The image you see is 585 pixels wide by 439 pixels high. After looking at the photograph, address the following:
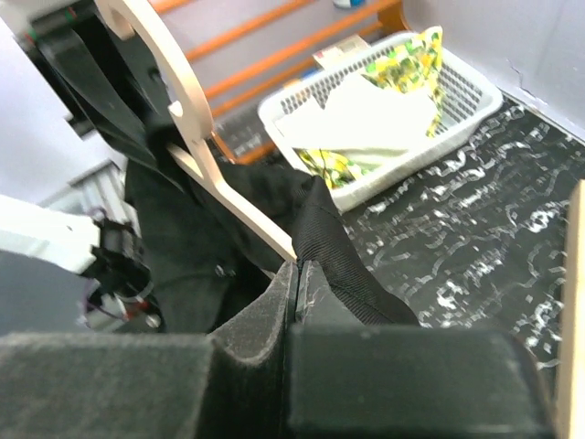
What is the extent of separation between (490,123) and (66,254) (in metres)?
0.727

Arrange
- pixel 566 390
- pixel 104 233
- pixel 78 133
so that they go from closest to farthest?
1. pixel 78 133
2. pixel 566 390
3. pixel 104 233

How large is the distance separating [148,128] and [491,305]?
49.5 centimetres

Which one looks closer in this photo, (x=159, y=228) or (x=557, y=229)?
(x=159, y=228)

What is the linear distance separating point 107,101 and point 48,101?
0.528 metres

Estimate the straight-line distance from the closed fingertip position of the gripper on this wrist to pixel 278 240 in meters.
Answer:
0.068

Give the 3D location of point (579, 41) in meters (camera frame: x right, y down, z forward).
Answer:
(0.456, -0.284, 0.595)

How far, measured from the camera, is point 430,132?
0.698m

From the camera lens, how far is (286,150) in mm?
656

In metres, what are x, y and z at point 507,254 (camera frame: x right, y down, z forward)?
(0.326, 0.053, 0.574)

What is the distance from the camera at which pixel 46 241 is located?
51.0cm

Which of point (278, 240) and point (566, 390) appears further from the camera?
point (566, 390)

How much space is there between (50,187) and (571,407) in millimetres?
913

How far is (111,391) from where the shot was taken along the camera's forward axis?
0.104 feet

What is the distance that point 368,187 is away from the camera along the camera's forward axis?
58.2cm

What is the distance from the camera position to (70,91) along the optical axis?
0.274 metres

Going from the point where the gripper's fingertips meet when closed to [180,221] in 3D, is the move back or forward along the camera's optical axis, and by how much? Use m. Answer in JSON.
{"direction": "forward", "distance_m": 0.171}

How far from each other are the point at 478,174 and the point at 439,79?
191 millimetres

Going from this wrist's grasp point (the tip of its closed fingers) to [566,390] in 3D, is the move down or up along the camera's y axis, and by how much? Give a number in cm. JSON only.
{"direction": "down", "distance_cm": 18.4}

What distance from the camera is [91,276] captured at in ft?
1.876

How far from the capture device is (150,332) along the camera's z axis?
25.07 inches

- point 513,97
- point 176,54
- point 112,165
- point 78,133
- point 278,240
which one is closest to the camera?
point 176,54

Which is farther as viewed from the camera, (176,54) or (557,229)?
(557,229)

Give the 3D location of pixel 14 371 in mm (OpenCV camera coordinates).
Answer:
(-22, 12, 33)

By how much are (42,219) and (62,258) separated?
0.187ft

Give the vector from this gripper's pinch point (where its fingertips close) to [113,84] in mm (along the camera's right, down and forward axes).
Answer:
(-125, -112, 131)

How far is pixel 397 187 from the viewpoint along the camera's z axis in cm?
68.5
